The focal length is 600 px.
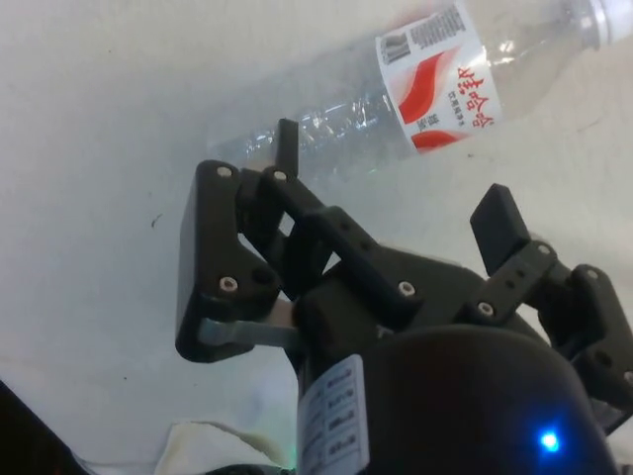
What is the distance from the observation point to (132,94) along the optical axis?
365mm

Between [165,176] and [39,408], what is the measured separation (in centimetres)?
34.4

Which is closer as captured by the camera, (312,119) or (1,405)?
(312,119)

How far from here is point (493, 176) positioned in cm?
40.9

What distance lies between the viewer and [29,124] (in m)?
0.379

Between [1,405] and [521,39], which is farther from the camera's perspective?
[1,405]

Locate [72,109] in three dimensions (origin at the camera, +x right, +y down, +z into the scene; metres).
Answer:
(-0.151, -0.085, 0.372)

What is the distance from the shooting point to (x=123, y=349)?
54.5 centimetres

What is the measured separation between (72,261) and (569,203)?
1.213 feet

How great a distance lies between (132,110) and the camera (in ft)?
1.222

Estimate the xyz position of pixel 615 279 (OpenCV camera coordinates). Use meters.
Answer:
(0.234, 0.024, 0.478)

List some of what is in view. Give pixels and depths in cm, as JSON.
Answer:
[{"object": "bottle", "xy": [436, 88], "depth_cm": 29.4}]

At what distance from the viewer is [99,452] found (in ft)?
2.222

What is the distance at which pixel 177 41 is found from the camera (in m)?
0.342

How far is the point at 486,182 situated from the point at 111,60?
9.86 inches

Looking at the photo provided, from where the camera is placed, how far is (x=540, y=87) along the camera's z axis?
12.14 inches

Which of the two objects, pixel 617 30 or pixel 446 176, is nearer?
pixel 617 30

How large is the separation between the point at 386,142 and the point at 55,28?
19.4cm
